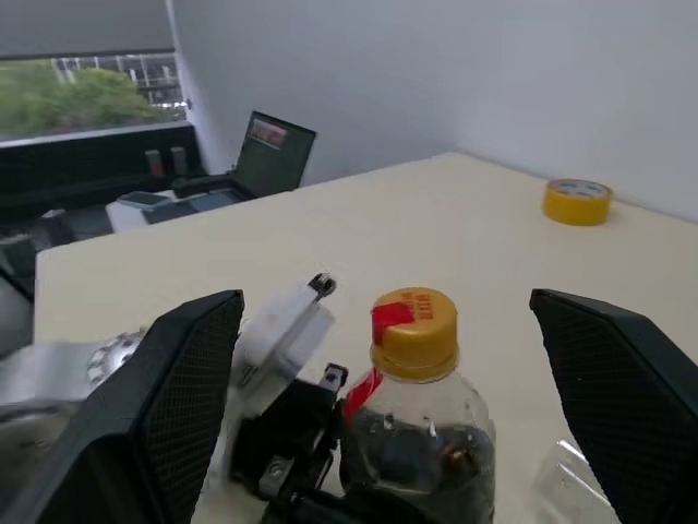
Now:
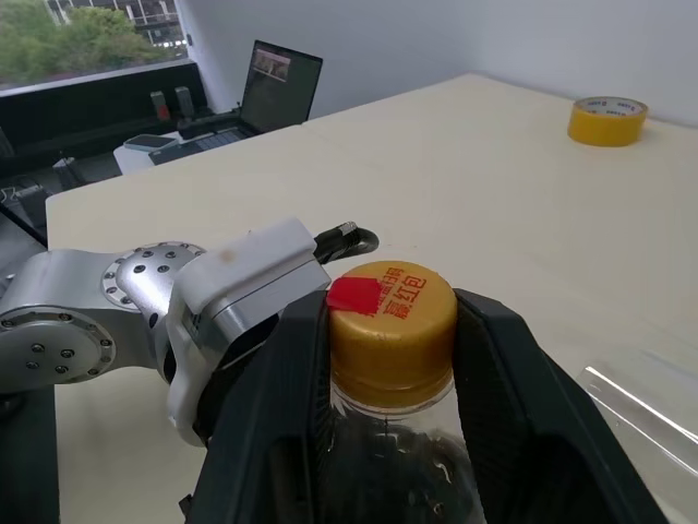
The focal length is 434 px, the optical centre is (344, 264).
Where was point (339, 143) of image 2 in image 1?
[329, 211]
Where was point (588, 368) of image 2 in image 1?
[561, 442]
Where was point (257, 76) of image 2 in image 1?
[253, 143]
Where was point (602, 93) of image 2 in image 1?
[572, 175]
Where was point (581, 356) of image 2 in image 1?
[559, 430]
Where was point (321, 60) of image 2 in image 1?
[314, 133]
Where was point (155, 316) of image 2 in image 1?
moved
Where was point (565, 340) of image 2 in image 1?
[543, 413]
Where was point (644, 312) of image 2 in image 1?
hidden
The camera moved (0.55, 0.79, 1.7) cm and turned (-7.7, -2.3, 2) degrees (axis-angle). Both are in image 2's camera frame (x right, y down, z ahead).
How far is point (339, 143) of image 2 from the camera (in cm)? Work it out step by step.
In image 1: (329, 211)
Lens distortion: small
With the camera's turn undone = (329, 211) rotated by (7.7, 2.3, -2) degrees = (343, 151)
Parallax in y = 151 − 143 = 8 px, too small to triangulate
Estimated depth ≈ 58.8 cm
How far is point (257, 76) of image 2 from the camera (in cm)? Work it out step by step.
In image 1: (253, 143)
Lens distortion: small
With the camera's turn undone = (253, 143) rotated by (7.7, 2.3, -2) degrees = (262, 82)
Parallax in y = 82 − 76 = 6 px, too small to triangulate
Estimated depth ≈ 91.8 cm
